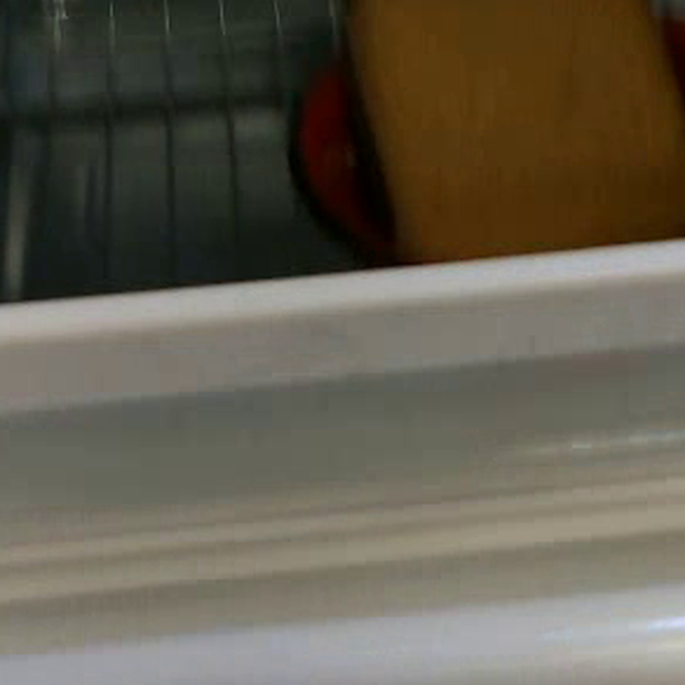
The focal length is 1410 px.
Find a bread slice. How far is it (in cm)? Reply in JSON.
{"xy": [512, 69], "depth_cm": 45.5}
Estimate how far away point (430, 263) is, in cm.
44.0
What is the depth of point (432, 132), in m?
0.447
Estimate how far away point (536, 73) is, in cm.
45.6
